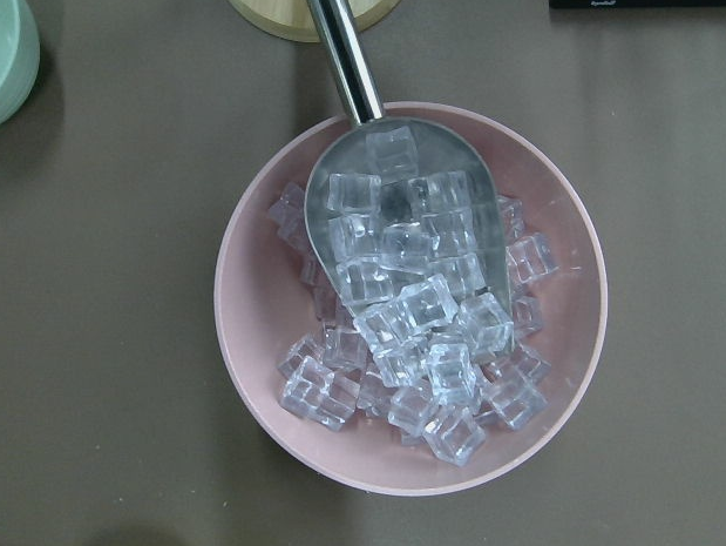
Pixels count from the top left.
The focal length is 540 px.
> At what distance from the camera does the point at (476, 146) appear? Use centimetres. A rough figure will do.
29
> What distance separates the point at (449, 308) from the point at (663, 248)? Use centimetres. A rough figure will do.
18
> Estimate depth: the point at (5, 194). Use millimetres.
389
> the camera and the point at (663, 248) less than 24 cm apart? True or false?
False
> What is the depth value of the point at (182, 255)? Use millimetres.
381
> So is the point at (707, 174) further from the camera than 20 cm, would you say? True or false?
True
